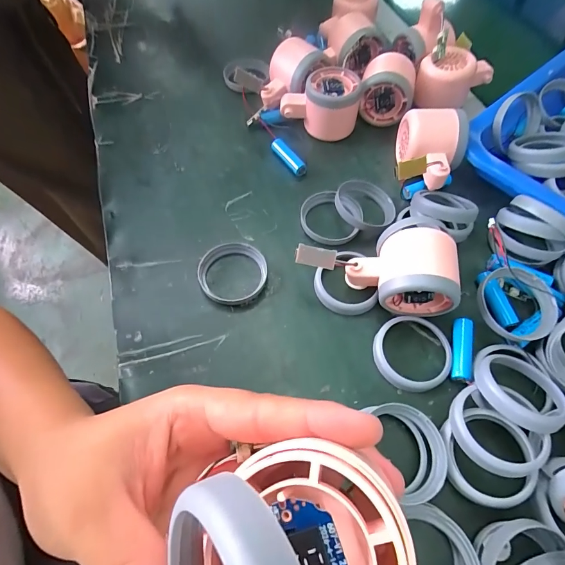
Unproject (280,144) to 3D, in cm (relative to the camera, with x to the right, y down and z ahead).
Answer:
(-0.2, -14.7, 38.4)

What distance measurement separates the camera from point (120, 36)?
1.639ft

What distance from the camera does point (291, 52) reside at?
0.412m

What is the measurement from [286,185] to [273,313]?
0.145 metres

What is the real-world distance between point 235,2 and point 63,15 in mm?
593

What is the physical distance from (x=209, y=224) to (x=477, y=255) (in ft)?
0.826

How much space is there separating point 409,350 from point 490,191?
0.219 m

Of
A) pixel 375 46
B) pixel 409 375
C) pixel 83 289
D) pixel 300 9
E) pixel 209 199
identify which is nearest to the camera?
pixel 409 375

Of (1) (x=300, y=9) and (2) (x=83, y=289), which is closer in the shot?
(1) (x=300, y=9)

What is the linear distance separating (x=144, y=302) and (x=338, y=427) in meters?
0.233

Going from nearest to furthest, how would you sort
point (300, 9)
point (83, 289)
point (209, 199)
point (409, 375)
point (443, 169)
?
point (409, 375), point (443, 169), point (209, 199), point (300, 9), point (83, 289)

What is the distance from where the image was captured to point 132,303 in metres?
0.301

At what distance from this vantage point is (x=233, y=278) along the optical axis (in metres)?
0.317

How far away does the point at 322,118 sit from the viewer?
0.380 meters

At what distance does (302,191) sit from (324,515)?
1.019ft

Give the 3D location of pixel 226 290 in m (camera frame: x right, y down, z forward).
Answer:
(-0.048, 0.007, 0.311)

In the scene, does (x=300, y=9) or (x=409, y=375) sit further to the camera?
(x=300, y=9)

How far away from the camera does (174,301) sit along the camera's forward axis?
30.7 cm

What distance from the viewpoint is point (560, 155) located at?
0.330 metres

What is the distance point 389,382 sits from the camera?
27.2 centimetres

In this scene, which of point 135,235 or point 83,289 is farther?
point 83,289

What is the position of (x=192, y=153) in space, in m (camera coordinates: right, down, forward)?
(-0.097, -0.141, 0.390)

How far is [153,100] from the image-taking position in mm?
435
